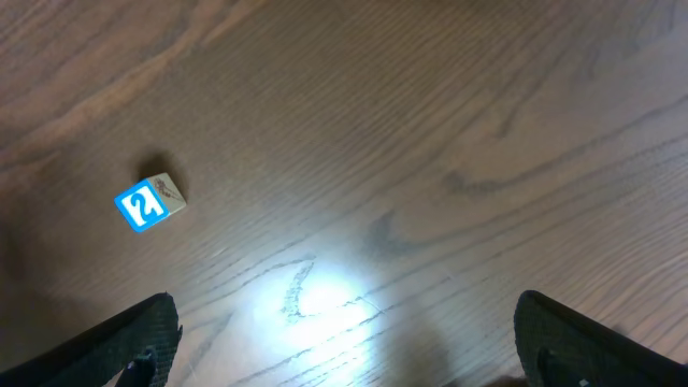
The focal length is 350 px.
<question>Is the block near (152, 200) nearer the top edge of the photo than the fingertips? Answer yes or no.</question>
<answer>Yes.</answer>
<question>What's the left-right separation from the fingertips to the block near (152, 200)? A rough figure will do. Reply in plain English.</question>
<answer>My estimate is 13 centimetres to the left.</answer>
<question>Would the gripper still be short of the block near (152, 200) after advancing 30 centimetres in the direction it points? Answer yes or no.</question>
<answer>no</answer>
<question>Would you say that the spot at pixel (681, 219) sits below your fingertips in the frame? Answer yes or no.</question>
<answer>No.</answer>
